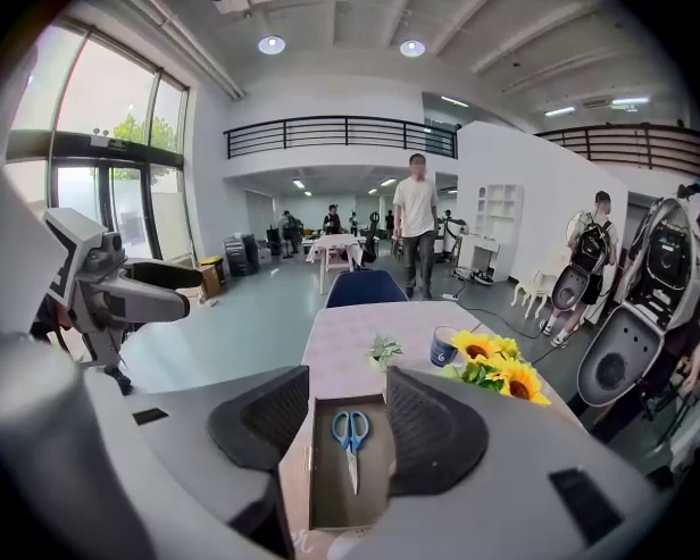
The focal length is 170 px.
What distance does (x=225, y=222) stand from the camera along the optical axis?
11.910 feet

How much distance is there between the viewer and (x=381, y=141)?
3532 millimetres

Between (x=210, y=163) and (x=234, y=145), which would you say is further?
(x=234, y=145)

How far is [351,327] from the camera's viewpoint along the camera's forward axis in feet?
1.88

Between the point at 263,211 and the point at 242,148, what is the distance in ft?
9.97

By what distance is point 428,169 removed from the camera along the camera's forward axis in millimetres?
3683

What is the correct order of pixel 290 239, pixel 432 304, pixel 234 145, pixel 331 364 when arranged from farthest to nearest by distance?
pixel 290 239, pixel 234 145, pixel 432 304, pixel 331 364

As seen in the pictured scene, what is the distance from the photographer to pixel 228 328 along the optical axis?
1.68 m

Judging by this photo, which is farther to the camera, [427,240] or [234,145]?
[234,145]

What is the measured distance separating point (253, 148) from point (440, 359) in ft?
16.93

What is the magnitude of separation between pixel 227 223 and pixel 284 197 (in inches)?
136.16

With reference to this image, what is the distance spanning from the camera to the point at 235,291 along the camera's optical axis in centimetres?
264.4

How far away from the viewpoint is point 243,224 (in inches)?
181.47

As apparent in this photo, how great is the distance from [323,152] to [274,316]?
11.972 feet

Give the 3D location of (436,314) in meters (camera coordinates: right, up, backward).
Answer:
(0.345, -0.134, -0.633)

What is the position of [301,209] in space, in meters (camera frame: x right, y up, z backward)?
(-2.036, 2.993, -6.835)

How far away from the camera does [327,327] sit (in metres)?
0.57

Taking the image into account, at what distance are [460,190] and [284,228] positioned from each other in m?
5.49

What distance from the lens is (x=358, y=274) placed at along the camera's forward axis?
0.86 meters

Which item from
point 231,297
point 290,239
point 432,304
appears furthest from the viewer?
point 290,239

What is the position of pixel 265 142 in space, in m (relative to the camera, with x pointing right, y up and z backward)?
(-2.018, 3.320, -3.238)

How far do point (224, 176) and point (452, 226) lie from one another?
5704 mm

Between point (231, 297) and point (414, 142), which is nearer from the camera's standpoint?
point (231, 297)
